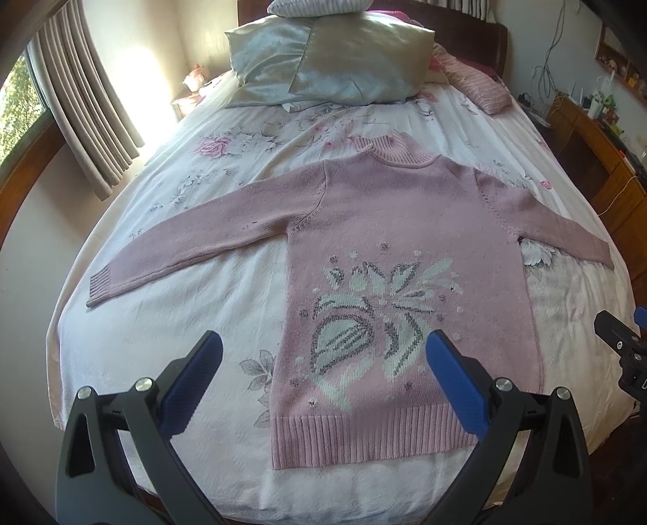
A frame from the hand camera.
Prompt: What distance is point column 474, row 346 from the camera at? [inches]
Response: About 12.2 inches.

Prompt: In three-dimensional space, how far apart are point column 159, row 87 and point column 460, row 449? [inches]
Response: About 79.9 inches.

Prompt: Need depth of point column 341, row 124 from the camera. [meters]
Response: About 0.577 meters.

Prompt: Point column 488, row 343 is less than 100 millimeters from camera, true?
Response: No.

